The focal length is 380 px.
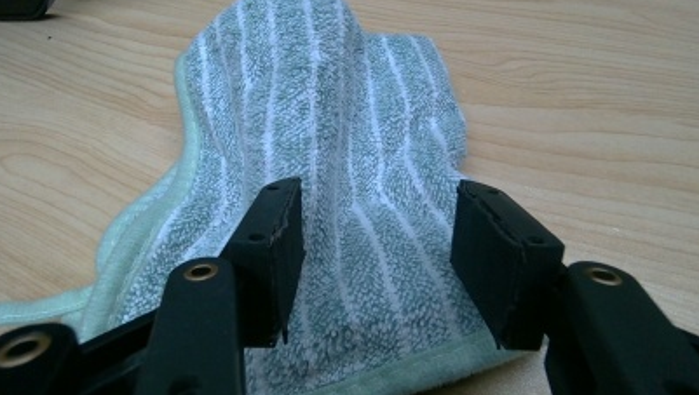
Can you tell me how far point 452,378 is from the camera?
96mm

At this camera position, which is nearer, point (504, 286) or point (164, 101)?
point (504, 286)

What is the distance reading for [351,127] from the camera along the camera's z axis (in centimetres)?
14.7

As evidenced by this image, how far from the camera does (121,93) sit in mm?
201

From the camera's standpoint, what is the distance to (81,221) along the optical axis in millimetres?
153

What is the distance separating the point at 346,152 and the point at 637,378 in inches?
4.24

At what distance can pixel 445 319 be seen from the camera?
99 mm

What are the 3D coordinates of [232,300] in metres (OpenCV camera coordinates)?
(-0.019, 0.016, 0.060)

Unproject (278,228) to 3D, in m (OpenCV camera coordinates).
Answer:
(-0.014, 0.006, 0.075)

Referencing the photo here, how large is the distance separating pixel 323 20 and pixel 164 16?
162 millimetres

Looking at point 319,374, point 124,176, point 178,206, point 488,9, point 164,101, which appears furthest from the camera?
point 488,9

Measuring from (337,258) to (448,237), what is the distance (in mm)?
35

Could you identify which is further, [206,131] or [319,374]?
[206,131]

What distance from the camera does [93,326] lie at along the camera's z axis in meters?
0.10

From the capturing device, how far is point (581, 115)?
0.18m

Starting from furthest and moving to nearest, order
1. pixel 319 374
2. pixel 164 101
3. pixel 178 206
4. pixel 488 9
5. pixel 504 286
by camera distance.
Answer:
pixel 488 9
pixel 164 101
pixel 178 206
pixel 319 374
pixel 504 286

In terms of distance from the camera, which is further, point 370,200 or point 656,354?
point 370,200

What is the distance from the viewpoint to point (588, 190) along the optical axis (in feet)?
0.49

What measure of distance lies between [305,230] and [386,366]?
0.04m

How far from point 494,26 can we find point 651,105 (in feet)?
0.30

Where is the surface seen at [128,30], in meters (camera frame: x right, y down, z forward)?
(-0.141, -0.106, 0.238)

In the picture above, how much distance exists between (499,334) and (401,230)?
0.05 m

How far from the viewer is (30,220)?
15.5 centimetres
